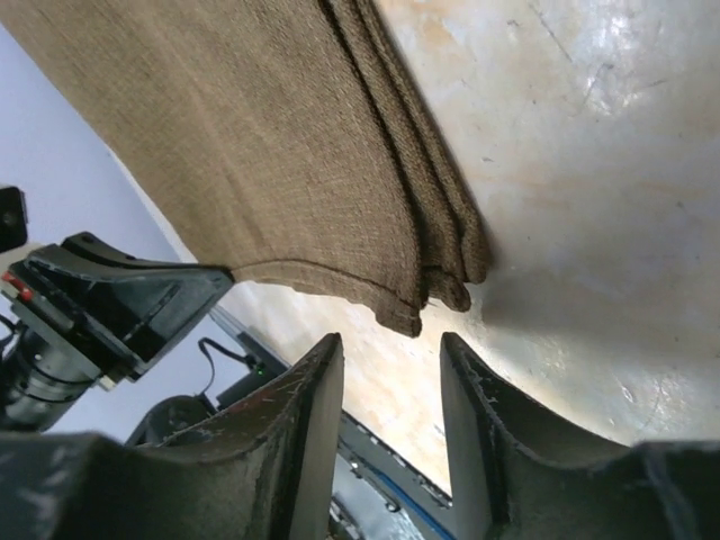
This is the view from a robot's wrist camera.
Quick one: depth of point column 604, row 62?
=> 0.069 metres
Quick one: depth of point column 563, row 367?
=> 0.120 metres
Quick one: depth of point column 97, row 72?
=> 0.252 metres
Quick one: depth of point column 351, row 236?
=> 0.160 metres
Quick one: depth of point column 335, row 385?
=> 0.119 metres
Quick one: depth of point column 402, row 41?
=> 0.102 metres
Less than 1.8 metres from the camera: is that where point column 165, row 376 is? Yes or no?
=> yes
